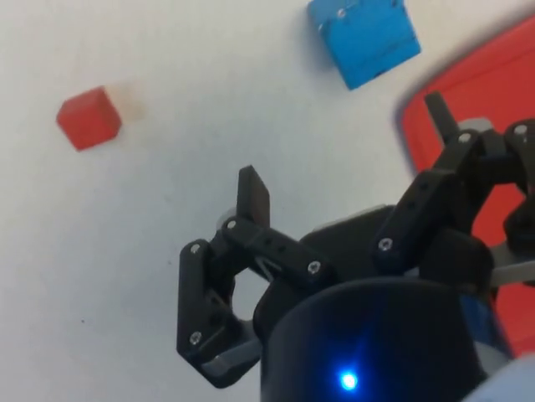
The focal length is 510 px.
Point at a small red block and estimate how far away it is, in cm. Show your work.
Position in the image: (88, 116)
Edge pixels: (65, 131), (114, 107)
Apparent size = √((114 - 65)² + (131 - 107)²) = 55 px
Physical size ≈ 3.9 cm
Depth = focal length · physical size / apparent size = 510 · 3.9 / 55 = 36.2 cm
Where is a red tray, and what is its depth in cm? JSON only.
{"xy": [491, 85], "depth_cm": 38.0}
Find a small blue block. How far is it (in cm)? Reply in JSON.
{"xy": [369, 35], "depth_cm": 30.5}
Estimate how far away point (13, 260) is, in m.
0.449
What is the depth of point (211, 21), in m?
0.342
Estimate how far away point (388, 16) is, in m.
0.299
